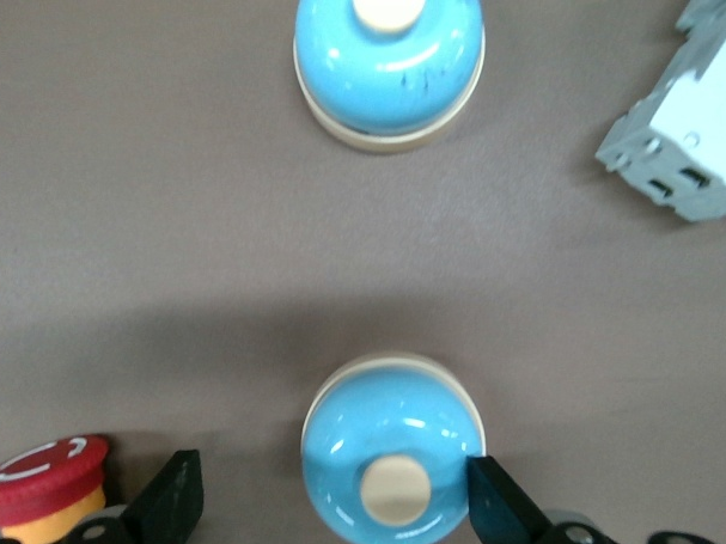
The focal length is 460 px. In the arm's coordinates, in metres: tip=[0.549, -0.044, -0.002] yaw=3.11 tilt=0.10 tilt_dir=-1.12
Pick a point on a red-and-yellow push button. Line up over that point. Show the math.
Red-and-yellow push button: pixel (42, 490)
Going straight down, the gripper lands at: (336, 457)
Gap right in the picture ~ -0.089 m
Gap up in the picture ~ -0.002 m
Picture right, in the arm's axes = (cos(yaw), sin(yaw)) = (cos(3.11), sin(3.11)) = (-1.000, 0.032)
Picture up, in the arm's axes = (-sin(yaw), cos(yaw)) = (-0.032, -1.000)
Move = gap right * picture right + gap up * picture up = -0.089 * (-1.000, 0.032) + (-0.002) * (-0.032, -1.000) = (0.089, -0.001) m
Target = tip + move = (0.549, -0.044) + (0.089, -0.001) = (0.638, -0.045) m
Length of the move = sqrt(0.089**2 + (-0.001)**2) = 0.089 m
Already lined up (within 0.02 m)? 0.089 >= 0.02, so no
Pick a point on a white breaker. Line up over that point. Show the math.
White breaker: pixel (679, 144)
Going straight down, the gripper lands at: (336, 457)
Gap right in the picture ~ 0.101 m
Gap up in the picture ~ 0.100 m
Picture right, in the arm's axes = (cos(yaw), sin(yaw)) = (cos(3.11), sin(3.11)) = (-1.000, 0.032)
Picture up, in the arm's axes = (-sin(yaw), cos(yaw)) = (-0.032, -1.000)
Move = gap right * picture right + gap up * picture up = 0.101 * (-1.000, 0.032) + 0.100 * (-0.032, -1.000) = (-0.104, -0.097) m
Target = tip + move = (0.549, -0.044) + (-0.104, -0.097) = (0.445, -0.141) m
Length of the move = sqrt((-0.104)**2 + (-0.097)**2) = 0.142 m
Already lined up (within 0.02 m)? 0.142 >= 0.02, so no
